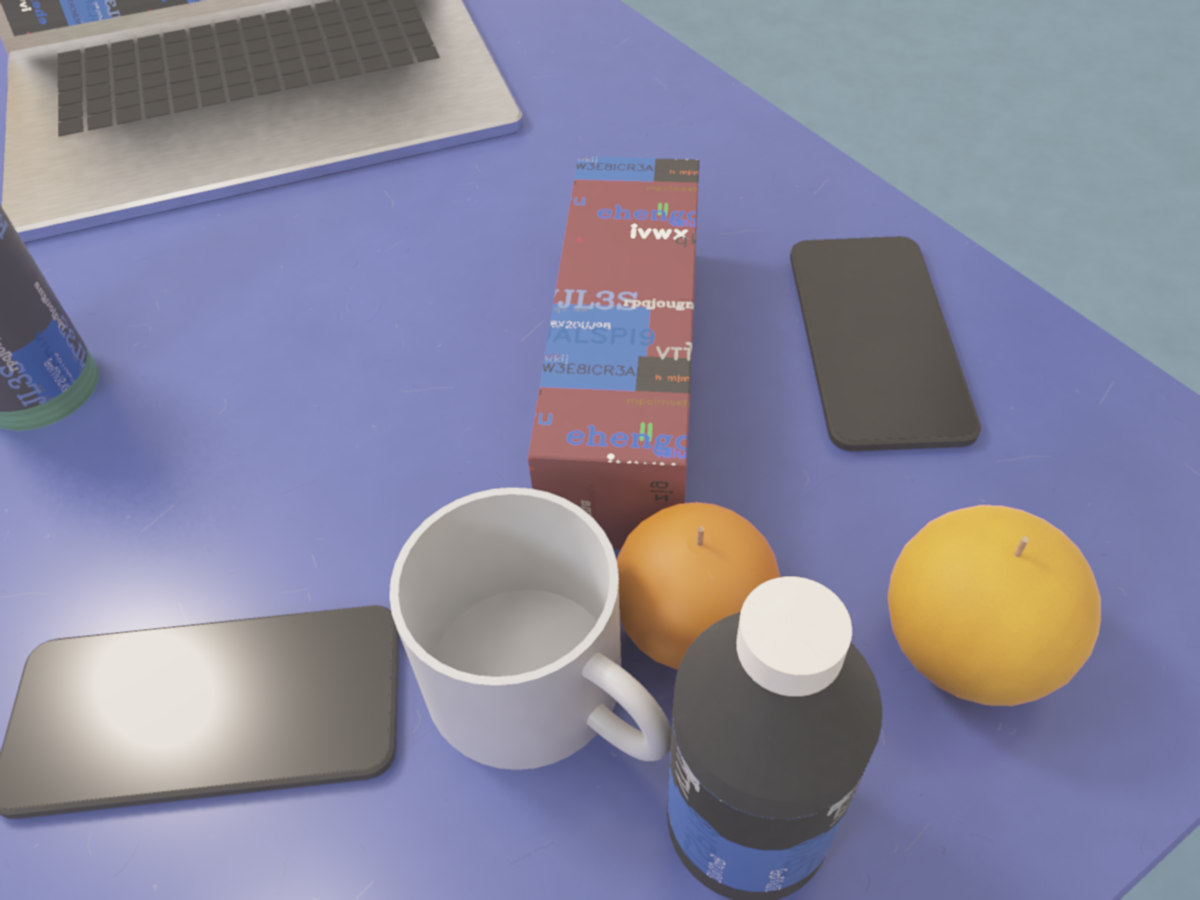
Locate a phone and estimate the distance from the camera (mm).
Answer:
(202, 711), 421 mm

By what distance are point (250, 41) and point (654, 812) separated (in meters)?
0.63

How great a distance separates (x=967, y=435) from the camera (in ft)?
1.64

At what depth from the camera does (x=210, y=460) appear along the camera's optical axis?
0.52m

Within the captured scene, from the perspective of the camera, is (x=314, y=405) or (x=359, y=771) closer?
(x=359, y=771)

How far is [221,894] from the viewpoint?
38.3cm

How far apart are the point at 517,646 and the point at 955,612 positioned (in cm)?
18.1

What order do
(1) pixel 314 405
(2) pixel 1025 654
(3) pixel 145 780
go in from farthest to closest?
(1) pixel 314 405, (3) pixel 145 780, (2) pixel 1025 654

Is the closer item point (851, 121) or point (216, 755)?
point (216, 755)

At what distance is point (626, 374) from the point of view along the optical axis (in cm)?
45.2

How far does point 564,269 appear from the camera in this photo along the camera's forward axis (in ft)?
1.63

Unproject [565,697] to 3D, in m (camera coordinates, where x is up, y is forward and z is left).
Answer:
(-0.091, 0.372, 0.013)

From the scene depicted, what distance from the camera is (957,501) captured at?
48.6 cm

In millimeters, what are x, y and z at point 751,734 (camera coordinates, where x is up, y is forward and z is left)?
(-81, 288, -43)

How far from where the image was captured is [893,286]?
569 millimetres

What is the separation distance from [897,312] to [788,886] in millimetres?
316

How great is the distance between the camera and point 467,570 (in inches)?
17.01

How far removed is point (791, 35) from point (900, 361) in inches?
64.23
